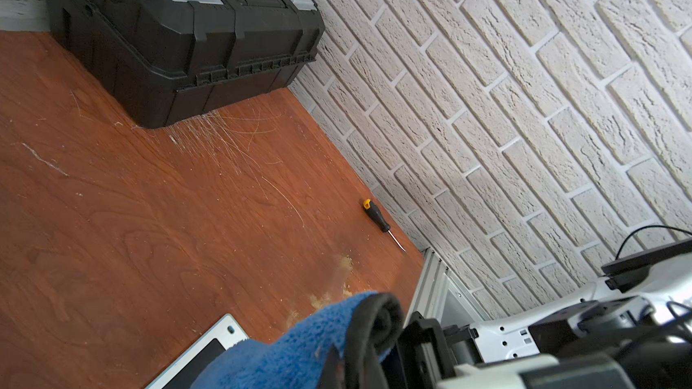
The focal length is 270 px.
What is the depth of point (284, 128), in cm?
60.7
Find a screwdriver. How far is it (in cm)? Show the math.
Pixel: (371, 207)
Opposite edges: (365, 201), (406, 252)
Size in the image = √((406 − 365)² + (252 − 201)²) = 65 px
Actual size ≈ 16.1 cm
Distance = focal length × actual size / size in the image = 270 × 16.1 / 65 = 66.9 cm
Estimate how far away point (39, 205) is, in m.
0.291
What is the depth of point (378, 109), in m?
0.628
